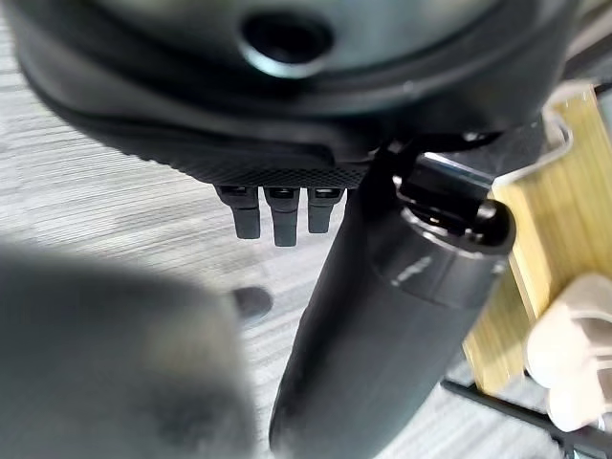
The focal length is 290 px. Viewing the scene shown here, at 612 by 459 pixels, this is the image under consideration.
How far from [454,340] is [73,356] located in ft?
0.400

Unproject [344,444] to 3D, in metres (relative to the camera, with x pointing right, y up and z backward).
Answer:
(0.007, -0.058, -0.083)

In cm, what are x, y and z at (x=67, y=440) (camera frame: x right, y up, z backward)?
(-6.8, -5.3, -7.6)

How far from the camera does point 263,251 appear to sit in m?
0.561

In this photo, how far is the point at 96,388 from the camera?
0.308 ft

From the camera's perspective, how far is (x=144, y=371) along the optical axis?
0.114 metres

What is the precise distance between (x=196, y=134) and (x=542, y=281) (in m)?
0.593

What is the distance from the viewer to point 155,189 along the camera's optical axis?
19.69 inches

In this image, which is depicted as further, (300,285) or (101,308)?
(300,285)

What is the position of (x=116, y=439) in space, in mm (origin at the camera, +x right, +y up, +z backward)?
(-61, -59, -86)

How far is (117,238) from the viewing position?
47.5 centimetres

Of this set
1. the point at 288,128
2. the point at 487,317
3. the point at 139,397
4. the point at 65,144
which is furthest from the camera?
the point at 487,317

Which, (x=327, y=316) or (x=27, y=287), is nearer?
(x=327, y=316)

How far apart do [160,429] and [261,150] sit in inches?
4.03

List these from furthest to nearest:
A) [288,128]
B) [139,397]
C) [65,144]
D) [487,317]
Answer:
1. [487,317]
2. [65,144]
3. [139,397]
4. [288,128]

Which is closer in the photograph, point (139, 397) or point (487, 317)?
point (139, 397)

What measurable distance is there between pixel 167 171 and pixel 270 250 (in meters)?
0.227

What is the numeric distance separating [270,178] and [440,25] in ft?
0.188

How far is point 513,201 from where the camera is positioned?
485 mm

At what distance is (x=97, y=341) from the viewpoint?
0.364 ft

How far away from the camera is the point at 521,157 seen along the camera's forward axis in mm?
62

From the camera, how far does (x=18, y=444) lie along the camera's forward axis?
70mm

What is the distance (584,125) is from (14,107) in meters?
0.942
